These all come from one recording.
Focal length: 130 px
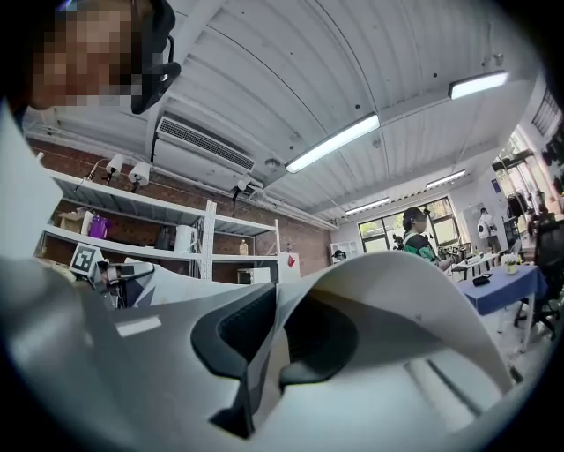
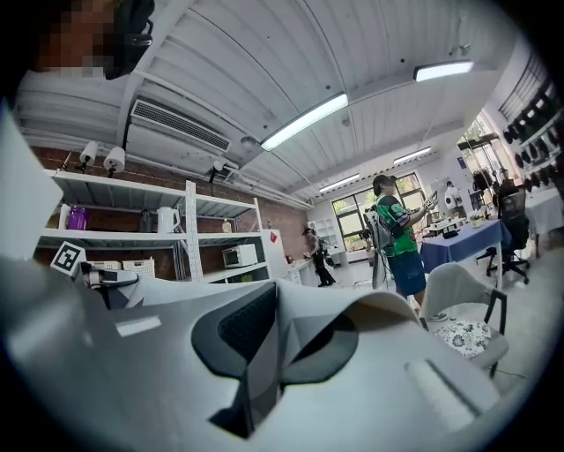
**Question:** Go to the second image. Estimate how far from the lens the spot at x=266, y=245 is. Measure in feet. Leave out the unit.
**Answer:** 6.4

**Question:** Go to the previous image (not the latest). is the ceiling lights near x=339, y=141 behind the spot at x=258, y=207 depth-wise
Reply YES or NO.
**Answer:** NO

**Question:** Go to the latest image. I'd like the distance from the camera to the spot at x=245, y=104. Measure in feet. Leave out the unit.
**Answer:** 4.3

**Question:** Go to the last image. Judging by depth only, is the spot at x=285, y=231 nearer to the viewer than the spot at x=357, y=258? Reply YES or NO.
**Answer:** YES

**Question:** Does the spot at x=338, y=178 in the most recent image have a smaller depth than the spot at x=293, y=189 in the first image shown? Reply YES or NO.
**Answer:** NO

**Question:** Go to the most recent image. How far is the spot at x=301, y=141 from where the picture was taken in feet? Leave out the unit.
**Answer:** 7.3

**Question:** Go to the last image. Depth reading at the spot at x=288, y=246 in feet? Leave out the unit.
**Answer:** 12.3

